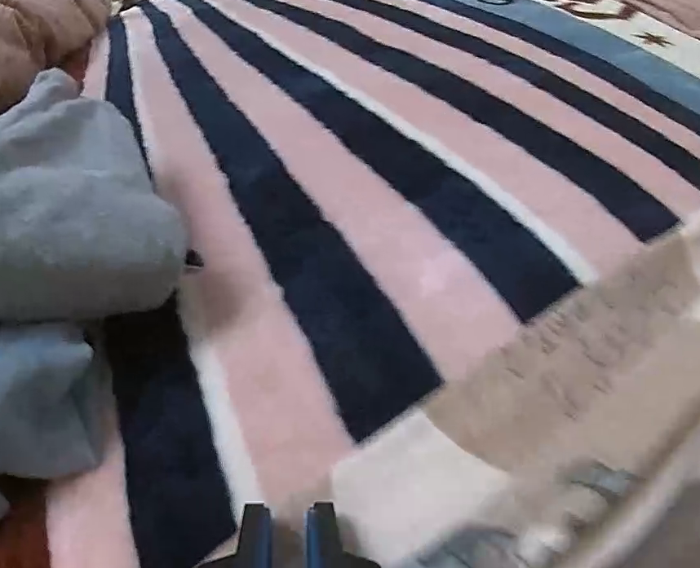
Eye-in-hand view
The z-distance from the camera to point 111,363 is 7.0 in.
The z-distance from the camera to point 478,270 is 7.2 in.
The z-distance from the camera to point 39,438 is 5.2 in.
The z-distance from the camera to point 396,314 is 6.8 in.
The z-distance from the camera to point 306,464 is 5.3 in.
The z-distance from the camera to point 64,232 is 5.4 in.
